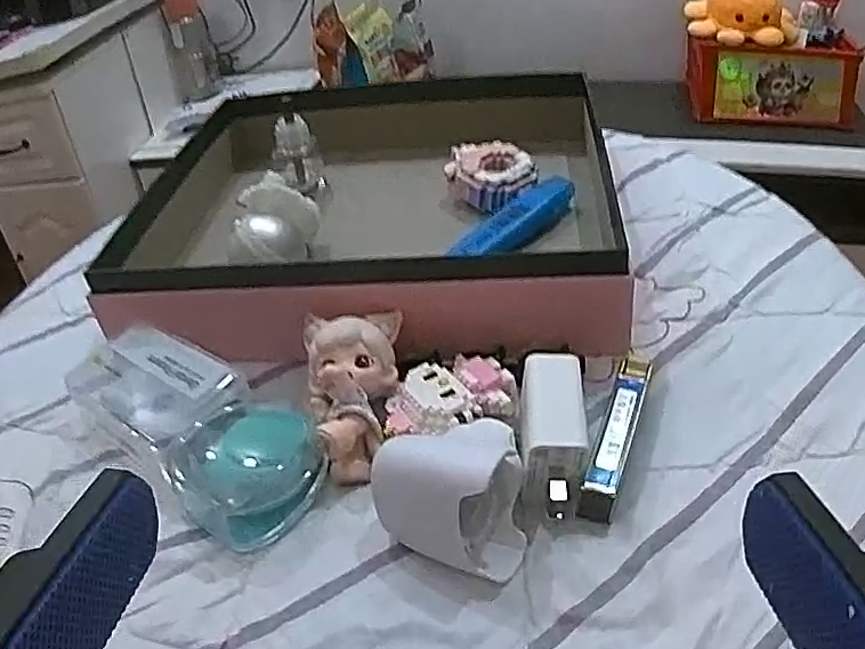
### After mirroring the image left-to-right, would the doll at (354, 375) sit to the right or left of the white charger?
right

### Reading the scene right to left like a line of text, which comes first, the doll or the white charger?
the white charger

